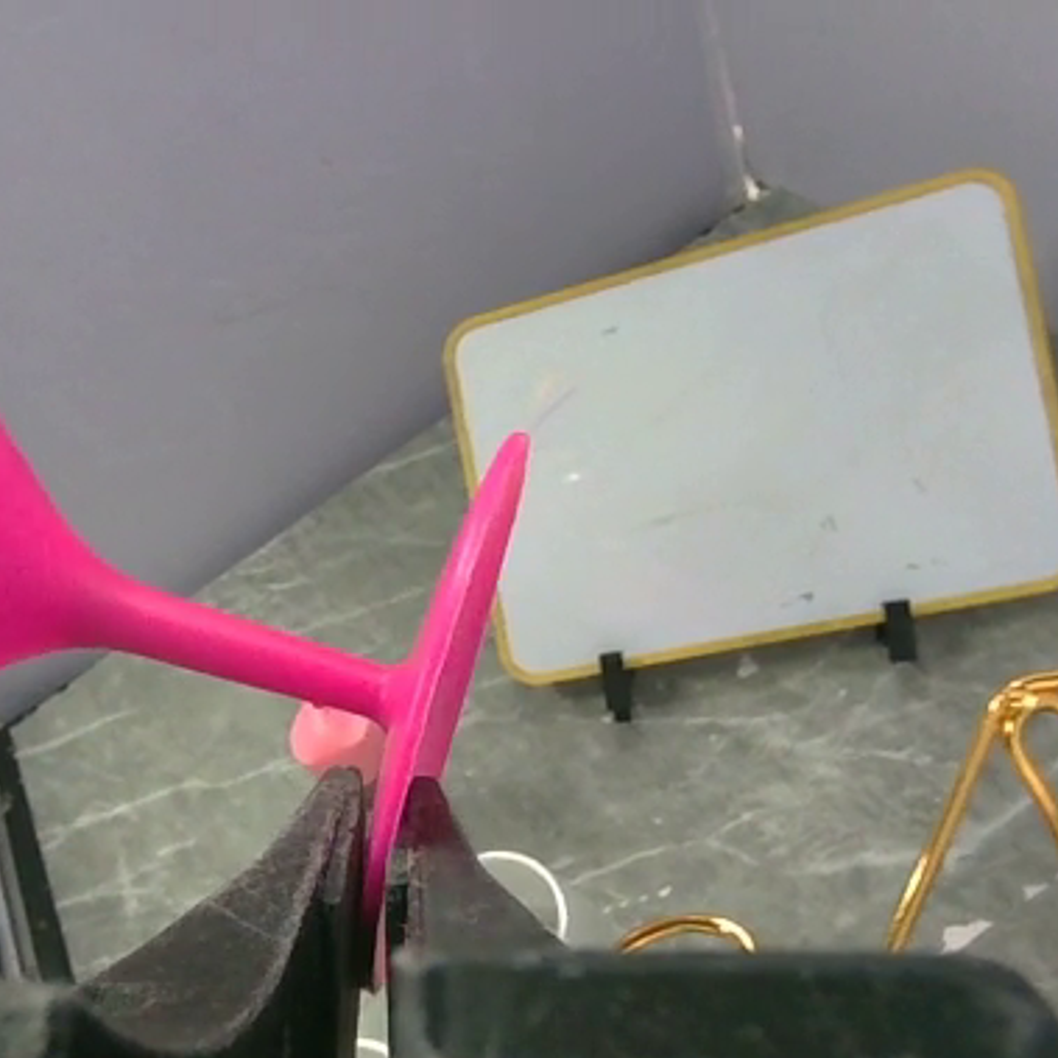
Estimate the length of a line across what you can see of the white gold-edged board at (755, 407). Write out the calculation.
Physical size ≈ 21.0 cm
Edges: (723, 244), (801, 636)
Size in the image = √((801 − 723)² + (636 − 244)²) = 400 px
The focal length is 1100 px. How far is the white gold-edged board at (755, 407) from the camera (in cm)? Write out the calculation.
Depth = focal length × physical size / size in the image = 1100 × 21.0 / 400 = 57.8 cm
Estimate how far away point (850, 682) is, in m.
0.572
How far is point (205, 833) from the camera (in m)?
0.692
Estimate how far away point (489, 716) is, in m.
0.653
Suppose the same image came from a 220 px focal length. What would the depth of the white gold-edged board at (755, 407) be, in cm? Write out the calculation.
Depth = focal length × physical size / size in the image = 220 × 21.0 / 400 = 11.6 cm
